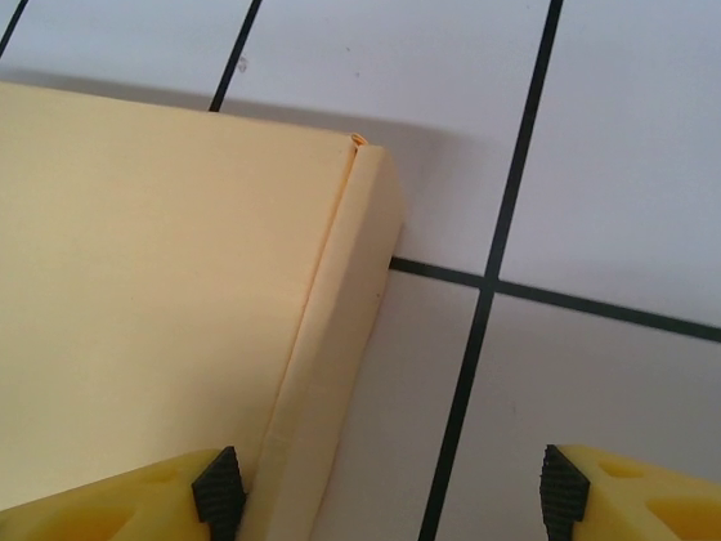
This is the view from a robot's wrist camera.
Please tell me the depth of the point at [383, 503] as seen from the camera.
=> 125 mm
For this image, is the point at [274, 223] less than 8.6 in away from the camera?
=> Yes
